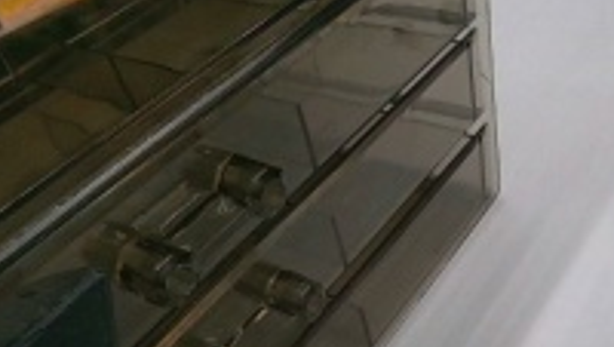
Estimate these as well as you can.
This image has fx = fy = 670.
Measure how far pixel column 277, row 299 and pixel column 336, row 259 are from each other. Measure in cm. 2.6 centimetres
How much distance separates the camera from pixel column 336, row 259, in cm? 17.3 centimetres
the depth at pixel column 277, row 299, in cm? 15.2 centimetres
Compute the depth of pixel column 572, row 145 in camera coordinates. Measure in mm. 257 millimetres
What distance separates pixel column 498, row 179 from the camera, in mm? 237 millimetres
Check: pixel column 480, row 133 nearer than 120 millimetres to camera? No
